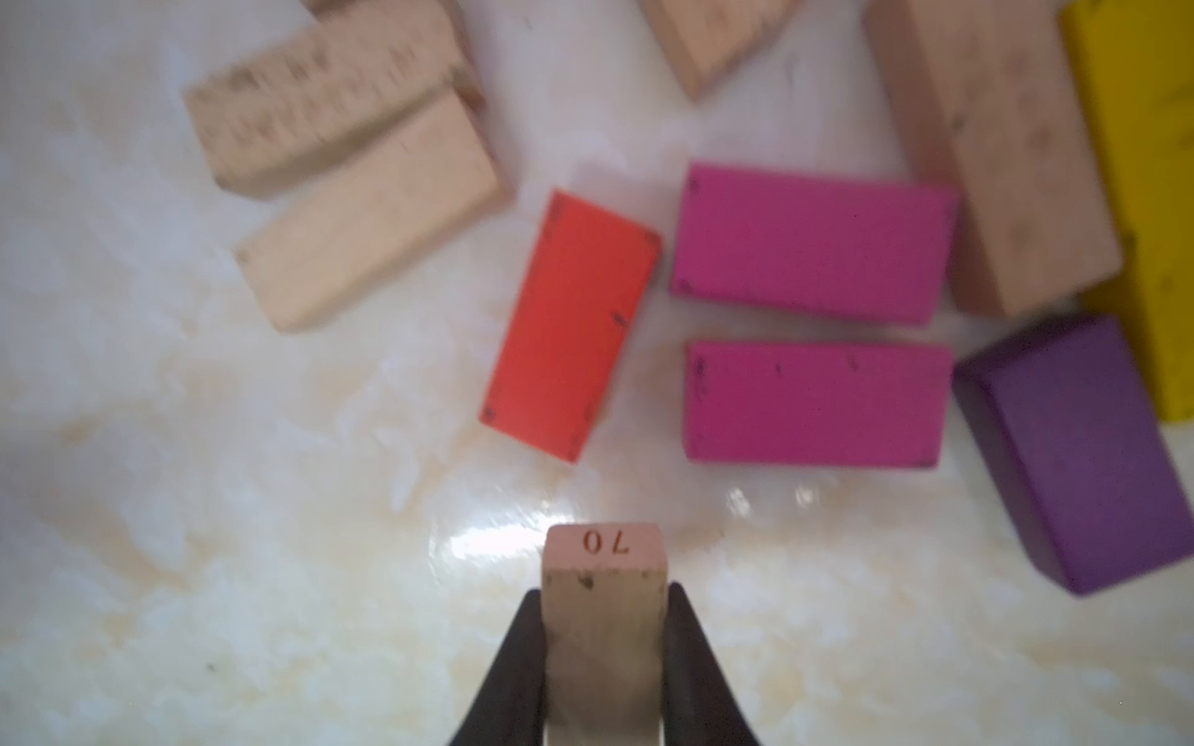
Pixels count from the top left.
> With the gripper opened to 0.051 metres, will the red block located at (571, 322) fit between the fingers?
yes
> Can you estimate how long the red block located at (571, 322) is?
0.059 metres
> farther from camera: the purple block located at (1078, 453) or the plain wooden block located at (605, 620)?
the purple block
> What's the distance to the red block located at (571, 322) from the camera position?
0.107 metres
